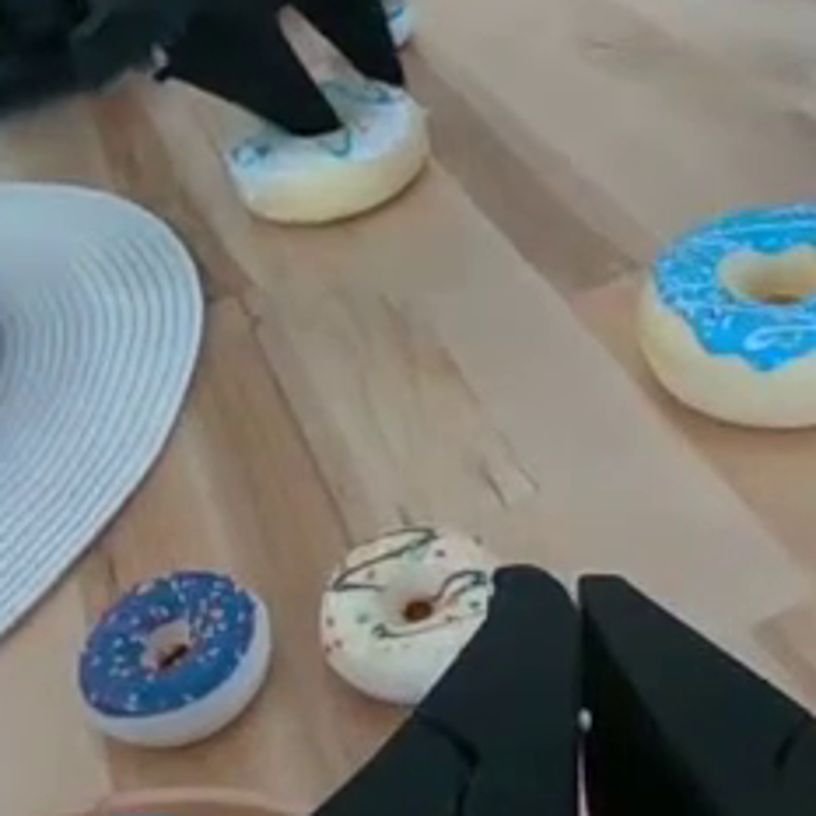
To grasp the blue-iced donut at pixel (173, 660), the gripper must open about 4.6 cm.
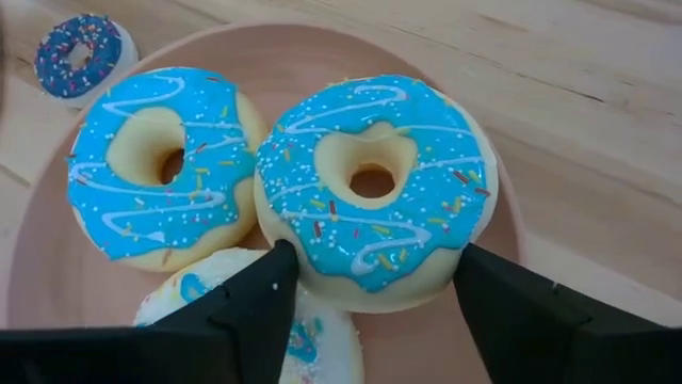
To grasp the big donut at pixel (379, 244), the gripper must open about 6.8 cm.
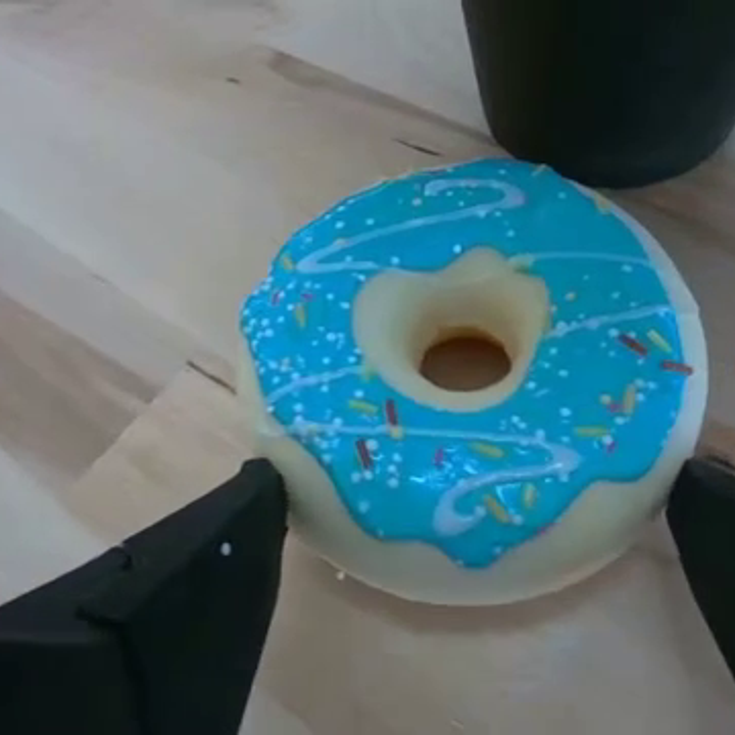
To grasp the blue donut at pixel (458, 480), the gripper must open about 6.4 cm.
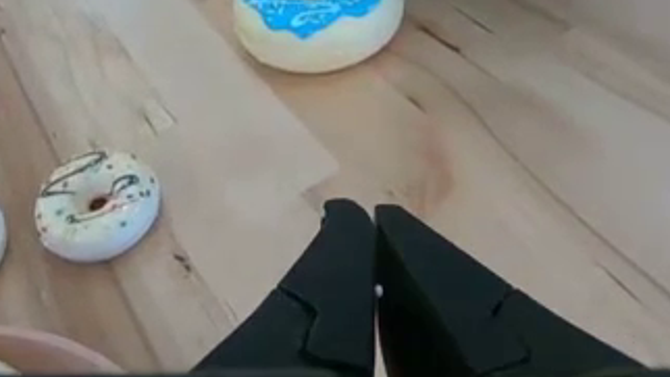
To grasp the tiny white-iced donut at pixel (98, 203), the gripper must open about 4.8 cm.
